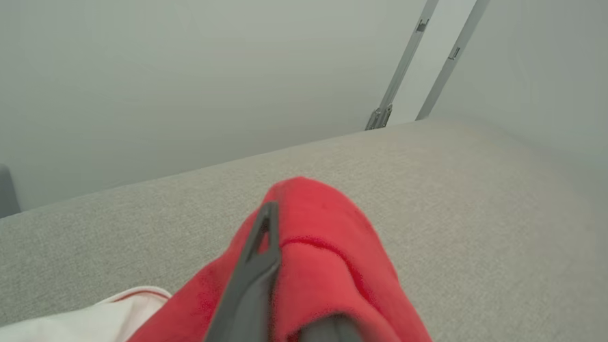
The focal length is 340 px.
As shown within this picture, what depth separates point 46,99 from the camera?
1.450 feet

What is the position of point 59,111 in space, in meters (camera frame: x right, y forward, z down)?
(-0.351, 0.462, -0.087)

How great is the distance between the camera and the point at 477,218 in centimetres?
46.3

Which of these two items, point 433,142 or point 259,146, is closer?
point 433,142

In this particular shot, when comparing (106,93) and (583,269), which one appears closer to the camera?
(583,269)

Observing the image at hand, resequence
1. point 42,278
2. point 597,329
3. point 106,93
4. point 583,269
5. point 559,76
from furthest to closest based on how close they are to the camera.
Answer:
1. point 559,76
2. point 106,93
3. point 583,269
4. point 597,329
5. point 42,278

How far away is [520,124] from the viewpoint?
2.868ft

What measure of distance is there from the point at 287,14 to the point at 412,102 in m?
0.600

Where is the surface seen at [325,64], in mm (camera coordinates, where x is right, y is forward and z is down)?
(48, 814, -251)

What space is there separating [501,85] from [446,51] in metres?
0.185

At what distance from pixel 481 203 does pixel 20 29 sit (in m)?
0.651

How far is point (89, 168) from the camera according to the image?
541 millimetres

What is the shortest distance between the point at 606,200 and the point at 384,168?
53.2 centimetres

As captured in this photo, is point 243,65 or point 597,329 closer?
point 597,329

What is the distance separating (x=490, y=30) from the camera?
2.914 ft

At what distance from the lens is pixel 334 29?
76.6 centimetres

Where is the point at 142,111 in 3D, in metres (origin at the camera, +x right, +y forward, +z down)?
(-0.273, 0.555, -0.100)

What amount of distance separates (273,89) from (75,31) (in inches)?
15.44

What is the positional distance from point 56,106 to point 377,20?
2.348ft

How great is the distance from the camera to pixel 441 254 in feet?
1.217

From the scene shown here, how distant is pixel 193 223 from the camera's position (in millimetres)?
319

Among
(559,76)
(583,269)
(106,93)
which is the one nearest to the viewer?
(583,269)

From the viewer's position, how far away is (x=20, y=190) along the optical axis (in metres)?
0.479
